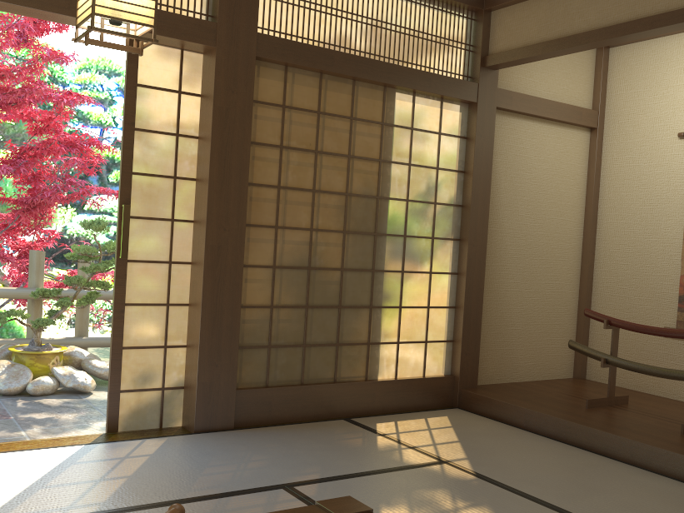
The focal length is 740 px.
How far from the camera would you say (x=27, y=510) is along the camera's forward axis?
2.97 metres

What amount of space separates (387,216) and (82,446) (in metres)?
2.42

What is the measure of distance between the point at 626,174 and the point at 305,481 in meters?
3.87

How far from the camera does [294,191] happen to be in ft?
15.3

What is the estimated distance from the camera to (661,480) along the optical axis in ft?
12.9

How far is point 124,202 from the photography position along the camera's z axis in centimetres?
417

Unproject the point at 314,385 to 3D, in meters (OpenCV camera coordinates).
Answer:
(-0.18, 0.84, 4.76)

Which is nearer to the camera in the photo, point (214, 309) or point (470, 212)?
point (214, 309)

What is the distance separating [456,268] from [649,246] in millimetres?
1581

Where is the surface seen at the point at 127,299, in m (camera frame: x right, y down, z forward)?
(-1.23, 0.25, 4.22)

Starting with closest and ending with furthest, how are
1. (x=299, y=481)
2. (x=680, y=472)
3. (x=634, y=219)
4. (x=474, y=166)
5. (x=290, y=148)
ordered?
(x=299, y=481)
(x=680, y=472)
(x=290, y=148)
(x=474, y=166)
(x=634, y=219)

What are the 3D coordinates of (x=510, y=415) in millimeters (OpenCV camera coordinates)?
(1139, 1080, 4997)

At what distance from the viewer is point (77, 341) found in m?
6.50

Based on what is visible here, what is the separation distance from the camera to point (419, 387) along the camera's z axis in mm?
5252

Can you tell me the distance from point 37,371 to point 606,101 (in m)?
5.06

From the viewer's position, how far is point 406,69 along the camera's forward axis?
16.4ft

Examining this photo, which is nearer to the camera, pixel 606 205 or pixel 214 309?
pixel 214 309

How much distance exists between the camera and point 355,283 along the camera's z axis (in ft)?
16.3

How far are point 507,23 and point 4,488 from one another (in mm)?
4263

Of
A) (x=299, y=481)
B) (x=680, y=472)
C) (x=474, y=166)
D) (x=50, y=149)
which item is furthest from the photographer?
(x=50, y=149)

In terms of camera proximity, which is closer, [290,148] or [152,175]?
[152,175]

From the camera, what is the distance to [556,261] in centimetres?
603

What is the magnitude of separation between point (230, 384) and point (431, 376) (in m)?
1.65
